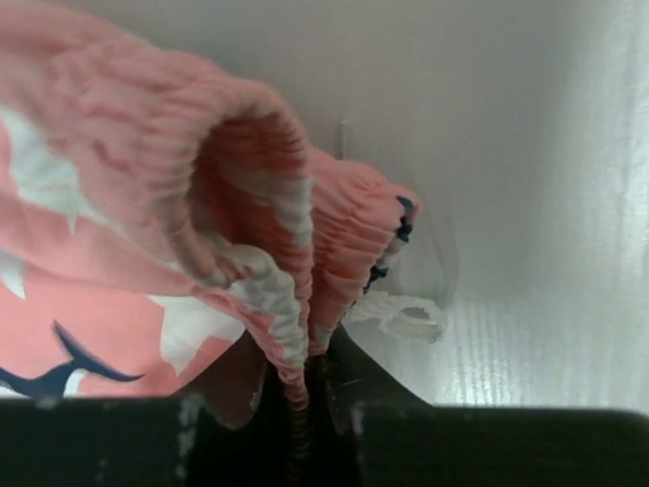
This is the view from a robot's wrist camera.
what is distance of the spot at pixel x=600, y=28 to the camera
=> 4.6 inches
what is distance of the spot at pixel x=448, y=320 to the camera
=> 6.4 inches
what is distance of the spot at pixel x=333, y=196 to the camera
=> 4.8 inches
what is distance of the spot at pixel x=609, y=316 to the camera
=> 5.7 inches
